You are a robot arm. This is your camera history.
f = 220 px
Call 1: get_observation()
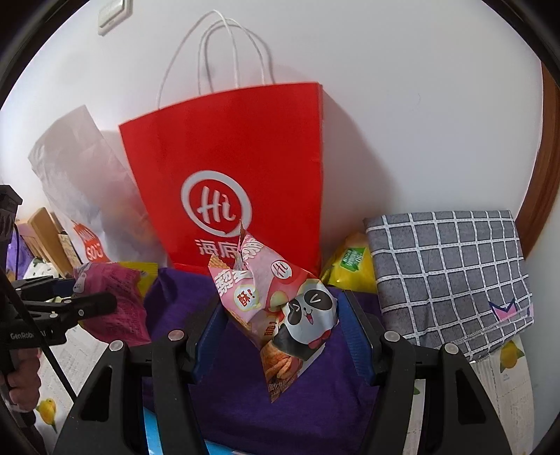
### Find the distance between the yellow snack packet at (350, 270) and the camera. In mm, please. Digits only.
280

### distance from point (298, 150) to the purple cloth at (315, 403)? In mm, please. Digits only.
255

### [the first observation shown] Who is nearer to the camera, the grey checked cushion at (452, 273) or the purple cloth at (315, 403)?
purple cloth

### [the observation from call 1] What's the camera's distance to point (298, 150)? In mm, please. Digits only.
177

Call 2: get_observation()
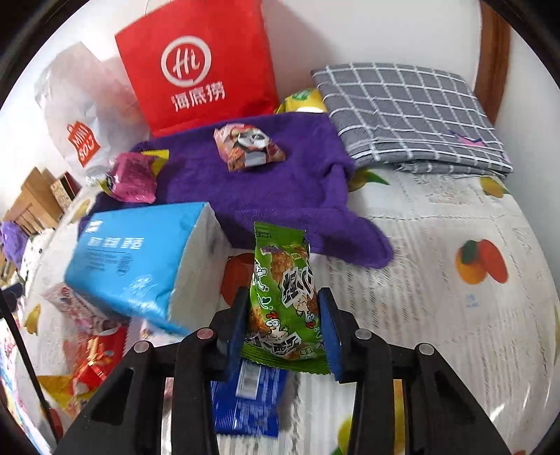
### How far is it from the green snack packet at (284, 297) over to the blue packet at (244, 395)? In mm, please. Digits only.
69

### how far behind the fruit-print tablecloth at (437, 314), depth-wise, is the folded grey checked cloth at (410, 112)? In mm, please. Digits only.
120

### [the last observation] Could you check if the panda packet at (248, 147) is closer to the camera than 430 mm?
Yep.

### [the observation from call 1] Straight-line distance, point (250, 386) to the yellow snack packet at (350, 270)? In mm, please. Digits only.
196

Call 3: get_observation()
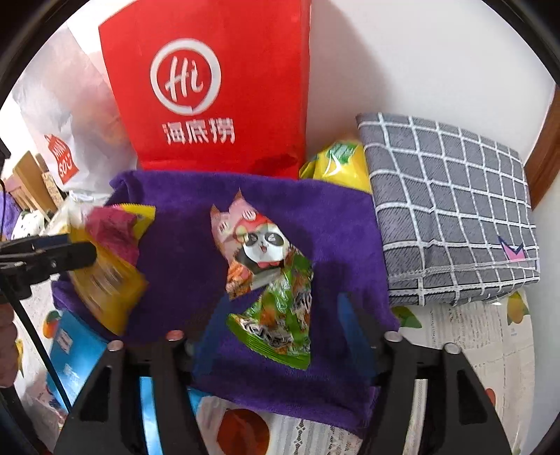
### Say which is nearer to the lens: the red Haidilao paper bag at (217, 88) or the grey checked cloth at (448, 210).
red Haidilao paper bag

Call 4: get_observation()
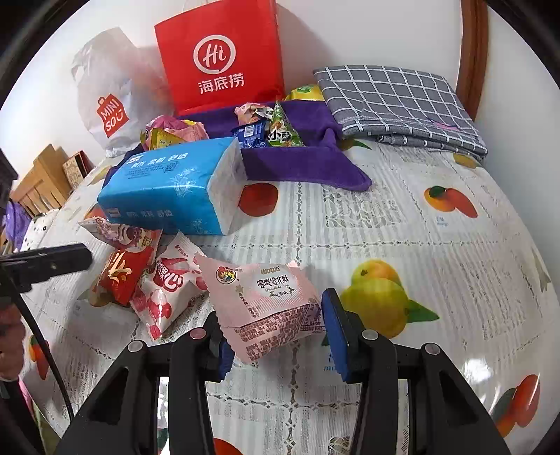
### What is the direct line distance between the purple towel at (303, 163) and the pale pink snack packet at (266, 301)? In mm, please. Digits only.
163

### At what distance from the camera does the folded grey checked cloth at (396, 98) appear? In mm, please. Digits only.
315

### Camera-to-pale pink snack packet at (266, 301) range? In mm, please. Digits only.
94

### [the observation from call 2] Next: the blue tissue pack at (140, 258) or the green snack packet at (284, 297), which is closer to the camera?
green snack packet

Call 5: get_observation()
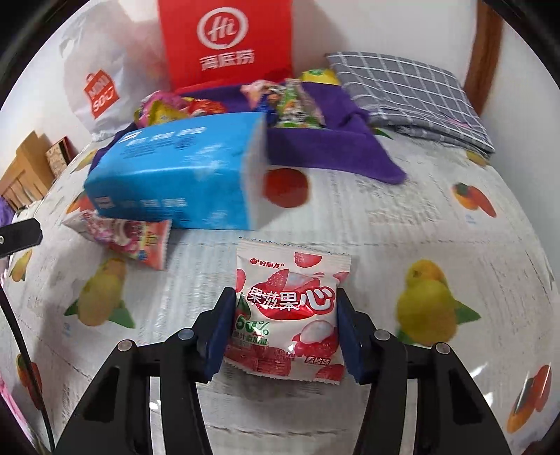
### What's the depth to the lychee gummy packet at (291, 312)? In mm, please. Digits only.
98

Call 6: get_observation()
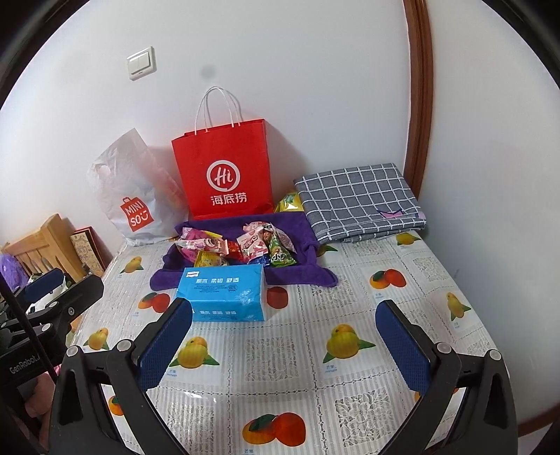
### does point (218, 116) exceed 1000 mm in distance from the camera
Nope.

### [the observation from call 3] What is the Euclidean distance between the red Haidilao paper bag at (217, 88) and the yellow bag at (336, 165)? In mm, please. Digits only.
150

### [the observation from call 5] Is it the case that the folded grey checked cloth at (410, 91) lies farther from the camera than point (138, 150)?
Yep.

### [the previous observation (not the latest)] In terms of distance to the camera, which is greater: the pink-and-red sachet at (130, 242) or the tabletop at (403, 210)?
tabletop

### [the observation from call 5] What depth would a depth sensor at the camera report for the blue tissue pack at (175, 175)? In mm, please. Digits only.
117

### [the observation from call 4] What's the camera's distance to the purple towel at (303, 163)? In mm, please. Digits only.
215

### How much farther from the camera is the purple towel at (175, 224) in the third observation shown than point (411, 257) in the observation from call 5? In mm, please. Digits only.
91

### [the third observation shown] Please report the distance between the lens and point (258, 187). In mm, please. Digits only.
229

